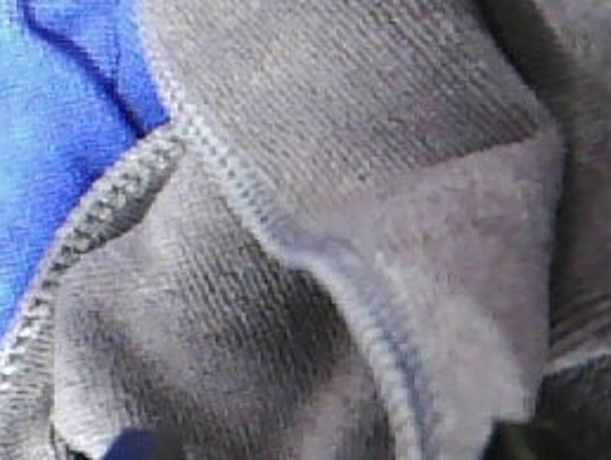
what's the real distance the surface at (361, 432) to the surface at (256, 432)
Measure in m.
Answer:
They're about 0.022 m apart.
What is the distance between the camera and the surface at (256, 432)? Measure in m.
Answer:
I'd say 0.189 m.
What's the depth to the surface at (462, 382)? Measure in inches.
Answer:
4.5 in from the camera.
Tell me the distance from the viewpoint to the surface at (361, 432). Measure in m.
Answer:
0.174 m, roughly.
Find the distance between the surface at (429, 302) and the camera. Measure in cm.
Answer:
The surface at (429, 302) sits about 11.8 cm away.
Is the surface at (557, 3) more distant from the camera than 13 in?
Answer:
Nope.
